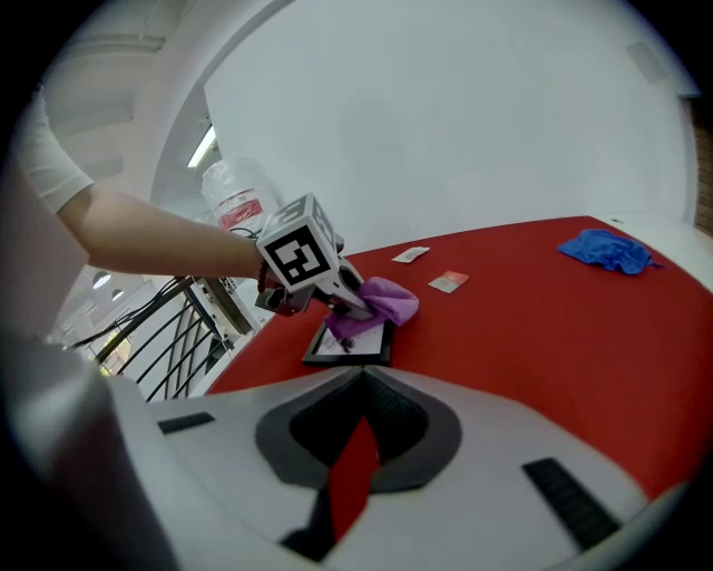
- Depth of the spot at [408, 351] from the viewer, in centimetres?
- 23.3 cm
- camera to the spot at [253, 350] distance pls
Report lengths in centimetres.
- 36.0 cm
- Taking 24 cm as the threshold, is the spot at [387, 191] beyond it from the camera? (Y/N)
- Y
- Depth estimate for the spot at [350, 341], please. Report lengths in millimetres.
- 276 mm
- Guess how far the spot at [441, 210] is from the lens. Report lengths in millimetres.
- 552 mm
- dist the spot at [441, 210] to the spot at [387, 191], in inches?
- 8.4 in
